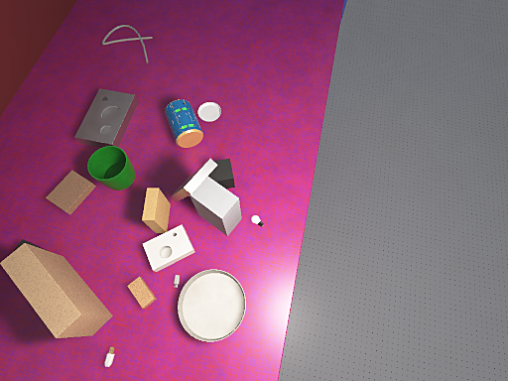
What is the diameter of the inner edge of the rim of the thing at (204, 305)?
roughly 14.1 cm

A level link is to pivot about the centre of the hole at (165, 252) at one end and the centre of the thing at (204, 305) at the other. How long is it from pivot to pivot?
roughly 15.9 cm

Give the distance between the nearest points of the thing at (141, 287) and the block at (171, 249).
roughly 3.2 cm

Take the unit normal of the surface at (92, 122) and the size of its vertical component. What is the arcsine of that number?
roughly 90°

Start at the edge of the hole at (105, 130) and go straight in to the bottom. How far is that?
roughly 0.6 cm

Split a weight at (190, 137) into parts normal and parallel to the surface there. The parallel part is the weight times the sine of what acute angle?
roughly 89°

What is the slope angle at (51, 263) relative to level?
roughly 90°

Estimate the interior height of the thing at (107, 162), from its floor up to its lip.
roughly 6.9 cm

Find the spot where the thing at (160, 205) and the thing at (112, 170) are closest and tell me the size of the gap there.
roughly 9.0 cm

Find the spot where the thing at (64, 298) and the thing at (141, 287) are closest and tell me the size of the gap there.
roughly 6.1 cm

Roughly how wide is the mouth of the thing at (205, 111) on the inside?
roughly 6.3 cm

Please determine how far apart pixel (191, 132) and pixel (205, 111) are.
roughly 13.1 cm

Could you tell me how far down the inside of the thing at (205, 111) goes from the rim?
roughly 0.8 cm

